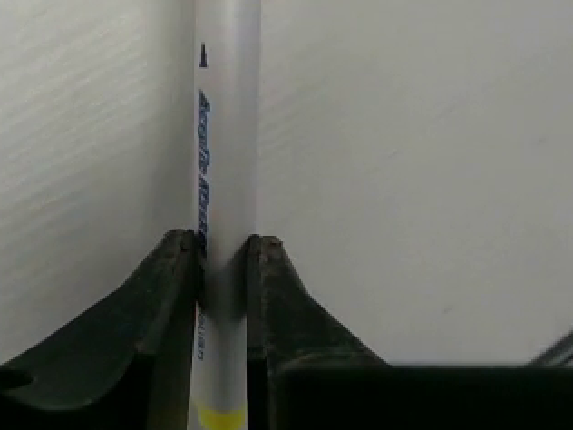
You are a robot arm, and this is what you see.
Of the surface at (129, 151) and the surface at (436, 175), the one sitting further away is the surface at (436, 175).
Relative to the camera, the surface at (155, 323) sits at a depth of 3.7 inches.
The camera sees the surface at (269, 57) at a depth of 7.5 inches.
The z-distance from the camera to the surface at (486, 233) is 9.0 inches.
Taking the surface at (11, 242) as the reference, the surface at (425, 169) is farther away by 1.4 inches.
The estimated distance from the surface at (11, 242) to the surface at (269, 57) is 3.3 inches.
